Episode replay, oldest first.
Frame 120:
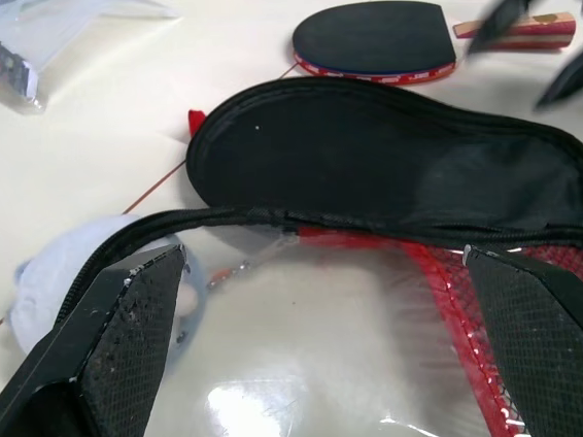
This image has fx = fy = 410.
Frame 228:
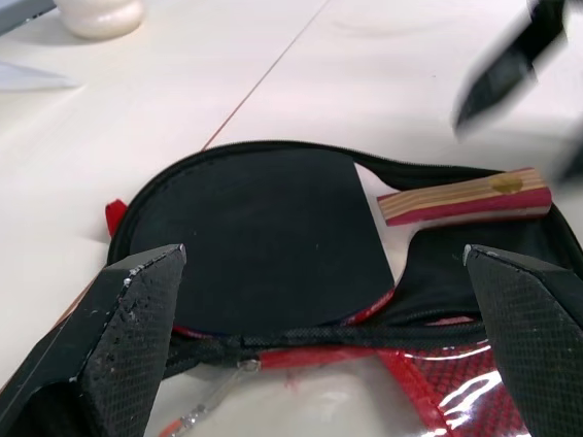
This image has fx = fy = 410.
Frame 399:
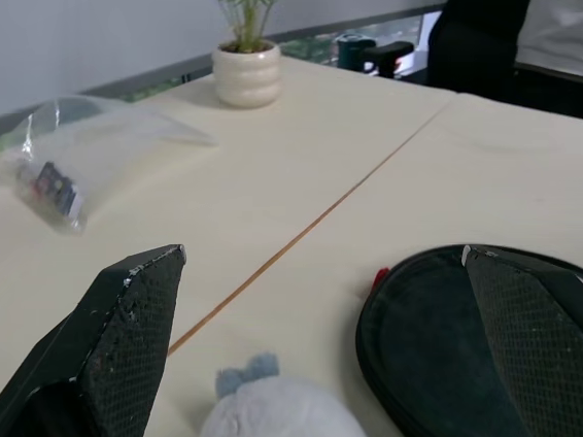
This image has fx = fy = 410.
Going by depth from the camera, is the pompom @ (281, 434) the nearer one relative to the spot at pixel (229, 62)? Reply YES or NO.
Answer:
YES
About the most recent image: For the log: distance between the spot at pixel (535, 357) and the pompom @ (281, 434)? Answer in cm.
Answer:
Estimated: 11 cm.
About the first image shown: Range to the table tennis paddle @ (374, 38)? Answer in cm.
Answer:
It's 38 cm away.
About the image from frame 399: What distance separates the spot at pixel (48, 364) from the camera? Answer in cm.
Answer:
Approximately 6 cm.
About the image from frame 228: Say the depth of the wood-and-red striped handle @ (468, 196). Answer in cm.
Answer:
Looks like 24 cm.
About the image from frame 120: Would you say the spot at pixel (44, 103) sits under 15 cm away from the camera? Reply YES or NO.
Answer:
NO
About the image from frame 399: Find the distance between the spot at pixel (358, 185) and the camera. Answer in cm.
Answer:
It's about 42 cm away.
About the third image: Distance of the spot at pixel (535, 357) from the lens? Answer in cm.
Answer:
The depth is 7 cm.
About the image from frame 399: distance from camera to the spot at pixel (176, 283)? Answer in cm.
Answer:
Depth: 10 cm.
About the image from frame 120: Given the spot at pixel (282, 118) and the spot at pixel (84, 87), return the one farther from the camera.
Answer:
I think the spot at pixel (84, 87).
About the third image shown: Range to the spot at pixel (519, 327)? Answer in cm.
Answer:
8 cm, roughly.
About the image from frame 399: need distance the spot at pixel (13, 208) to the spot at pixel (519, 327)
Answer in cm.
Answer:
roughly 43 cm
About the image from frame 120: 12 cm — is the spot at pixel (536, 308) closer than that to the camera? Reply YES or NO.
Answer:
YES
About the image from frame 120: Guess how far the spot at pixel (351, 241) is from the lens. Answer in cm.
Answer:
Its depth is about 21 cm.
